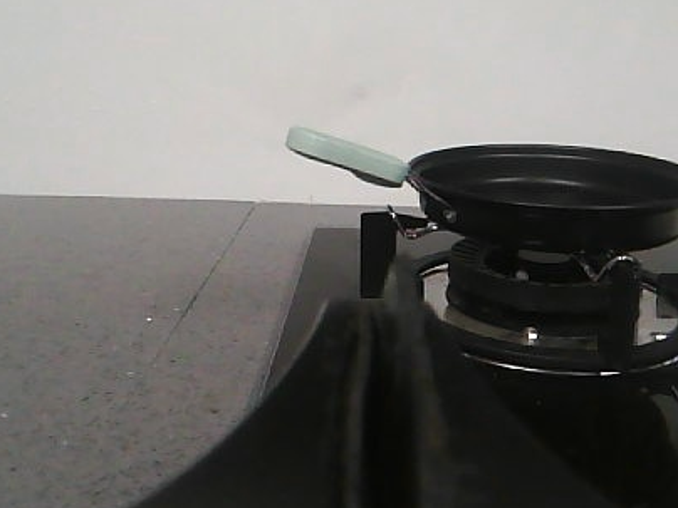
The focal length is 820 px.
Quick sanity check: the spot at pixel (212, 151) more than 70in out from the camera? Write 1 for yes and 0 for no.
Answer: 0
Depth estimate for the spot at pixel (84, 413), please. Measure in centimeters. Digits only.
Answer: 38
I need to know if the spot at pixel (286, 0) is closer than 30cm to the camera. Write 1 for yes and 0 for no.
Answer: 0
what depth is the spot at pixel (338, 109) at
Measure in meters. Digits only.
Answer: 0.72
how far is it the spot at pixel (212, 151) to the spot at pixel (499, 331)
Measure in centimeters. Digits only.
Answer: 39
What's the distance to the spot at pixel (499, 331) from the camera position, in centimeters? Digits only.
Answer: 44
